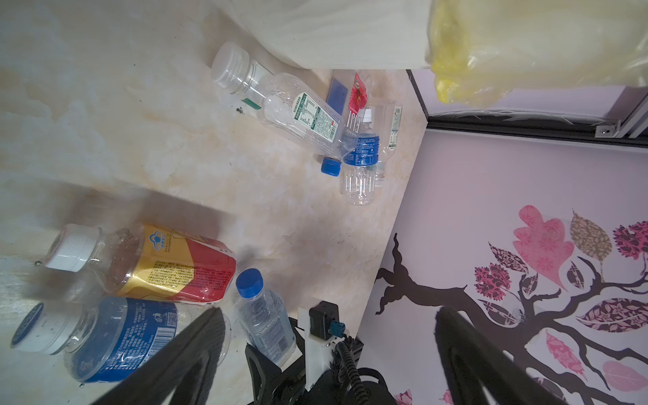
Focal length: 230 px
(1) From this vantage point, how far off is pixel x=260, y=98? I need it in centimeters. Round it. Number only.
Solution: 24
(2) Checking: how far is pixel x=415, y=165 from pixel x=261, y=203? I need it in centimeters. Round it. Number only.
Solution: 62
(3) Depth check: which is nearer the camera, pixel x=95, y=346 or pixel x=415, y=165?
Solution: pixel x=95, y=346
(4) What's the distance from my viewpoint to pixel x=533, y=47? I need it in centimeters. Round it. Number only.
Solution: 10
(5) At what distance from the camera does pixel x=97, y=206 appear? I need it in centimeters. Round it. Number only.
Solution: 19
